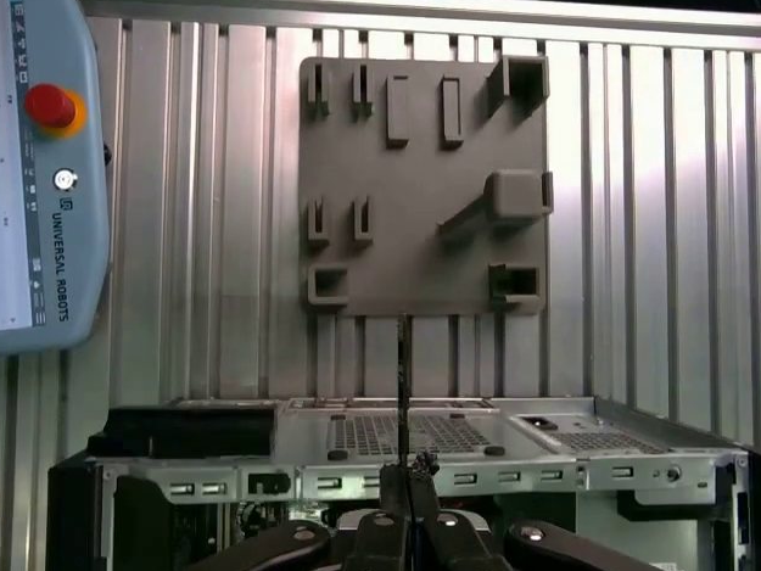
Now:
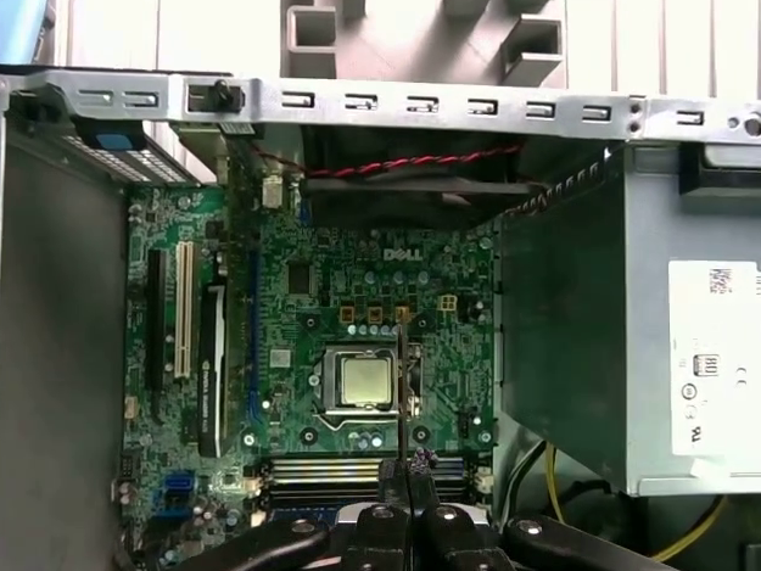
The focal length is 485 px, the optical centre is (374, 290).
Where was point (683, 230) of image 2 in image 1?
[620, 540]
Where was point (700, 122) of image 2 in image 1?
[630, 474]
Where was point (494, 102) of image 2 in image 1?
[475, 474]
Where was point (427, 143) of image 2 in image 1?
hidden
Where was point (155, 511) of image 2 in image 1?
out of view
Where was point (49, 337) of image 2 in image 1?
out of view
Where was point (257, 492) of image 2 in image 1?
out of view
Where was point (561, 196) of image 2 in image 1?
hidden
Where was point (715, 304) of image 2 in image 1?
out of view
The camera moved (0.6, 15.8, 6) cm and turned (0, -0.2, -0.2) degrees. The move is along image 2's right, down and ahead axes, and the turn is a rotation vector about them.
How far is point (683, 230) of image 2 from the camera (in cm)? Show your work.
Match in image 1: (620, 540)
Lens distortion: small
Corrected for the turn = (620, 540) rotated by (0, 0.2, 0.2) degrees = (621, 541)
Shift in y = 541 - 230 = 311 px
Pixels from centre = 541 - 290 = 251 px
Depth = (focal length * move down - pixels from centre * move ahead) / shift = (485 * 15.8 - 251 * 6) / 311 = (7663 - 1506) / 311 = 6157 / 311 = 19.8 cm
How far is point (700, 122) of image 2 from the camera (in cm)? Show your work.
Match in image 1: (630, 474)
Lens distortion: small
Corrected for the turn = (630, 474) rotated by (0, 0.2, 0.2) degrees = (632, 475)
Shift in y = 475 - 122 = 353 px
Pixels from centre = 475 - 290 = 185 px
Depth = (focal length * move down - pixels from centre * move ahead) / shift = (485 * 15.8 - 185 * 6) / 353 = (7663 - 1110) / 353 = 6553 / 353 = 18.6 cm
